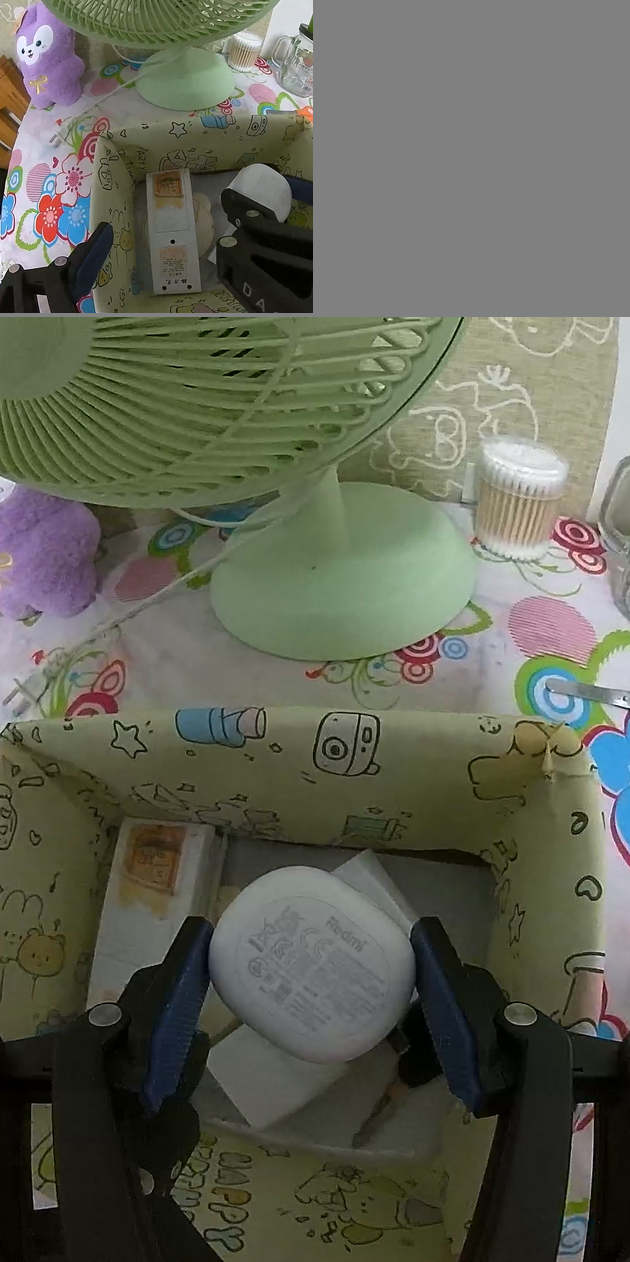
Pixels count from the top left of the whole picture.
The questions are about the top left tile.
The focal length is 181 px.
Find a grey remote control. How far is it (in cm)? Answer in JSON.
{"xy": [172, 232], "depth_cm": 15.9}
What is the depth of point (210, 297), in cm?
13.0
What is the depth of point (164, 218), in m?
0.16
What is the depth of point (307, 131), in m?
0.13
